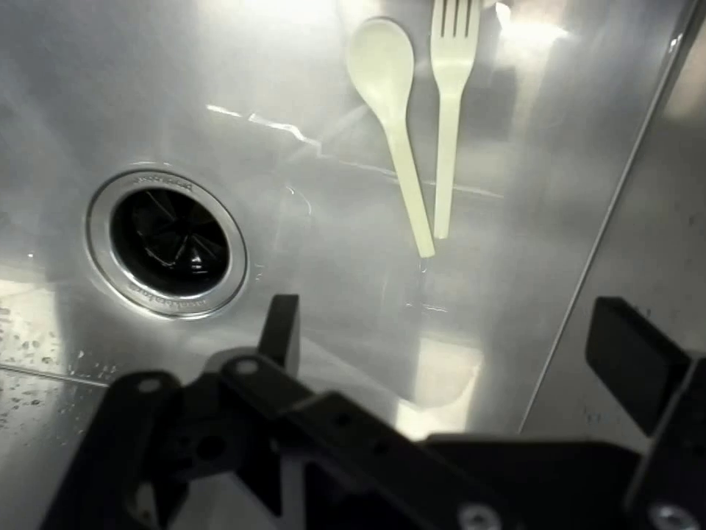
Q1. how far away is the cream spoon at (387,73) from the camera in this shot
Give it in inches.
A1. 12.2 in

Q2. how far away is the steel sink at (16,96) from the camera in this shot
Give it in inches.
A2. 13.4 in

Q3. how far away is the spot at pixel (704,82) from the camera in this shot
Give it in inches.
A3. 10.0 in

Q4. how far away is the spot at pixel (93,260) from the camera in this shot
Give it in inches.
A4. 15.6 in

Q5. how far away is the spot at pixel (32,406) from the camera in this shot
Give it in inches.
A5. 16.7 in

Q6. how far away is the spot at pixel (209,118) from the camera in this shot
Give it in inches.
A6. 13.1 in

